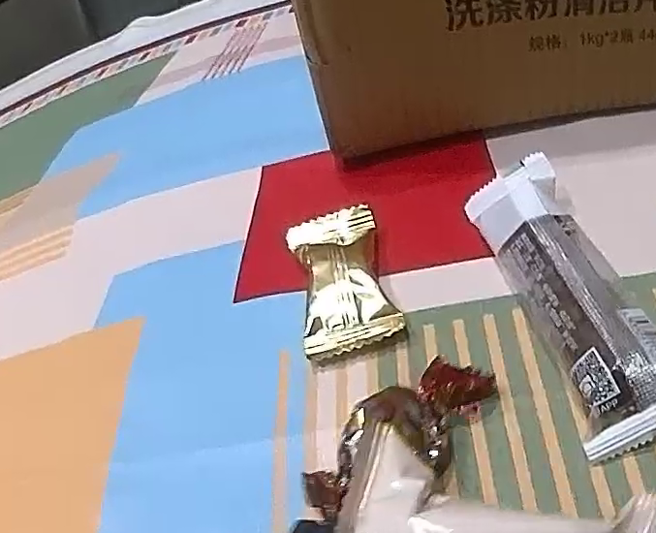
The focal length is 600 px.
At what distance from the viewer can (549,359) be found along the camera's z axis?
0.15m

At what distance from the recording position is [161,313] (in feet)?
0.69

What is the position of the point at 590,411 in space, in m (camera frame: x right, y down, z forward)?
(0.061, 0.033, 0.126)

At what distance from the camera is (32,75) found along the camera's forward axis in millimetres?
718

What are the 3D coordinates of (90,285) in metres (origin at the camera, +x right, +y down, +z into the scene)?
(-0.102, 0.004, 0.241)

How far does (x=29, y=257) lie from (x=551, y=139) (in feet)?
0.84

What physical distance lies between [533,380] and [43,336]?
0.19 meters

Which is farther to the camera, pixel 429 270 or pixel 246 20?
pixel 246 20

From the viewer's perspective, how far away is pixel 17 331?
235mm

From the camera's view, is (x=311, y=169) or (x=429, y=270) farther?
(x=311, y=169)

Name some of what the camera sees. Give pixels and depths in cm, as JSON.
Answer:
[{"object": "gold candy", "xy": [342, 292], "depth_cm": 17.8}, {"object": "dark long bar", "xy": [584, 321], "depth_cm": 13.6}, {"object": "red-brown foil candy", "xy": [434, 413], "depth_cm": 13.5}]

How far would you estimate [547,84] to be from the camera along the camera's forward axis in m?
0.22

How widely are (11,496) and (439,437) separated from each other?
0.469 ft

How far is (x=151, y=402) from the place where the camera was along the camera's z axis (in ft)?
0.58

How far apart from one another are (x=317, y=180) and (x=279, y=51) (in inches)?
7.91

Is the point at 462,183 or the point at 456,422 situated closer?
the point at 456,422

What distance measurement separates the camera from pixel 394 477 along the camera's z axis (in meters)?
0.10

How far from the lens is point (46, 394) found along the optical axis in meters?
0.20
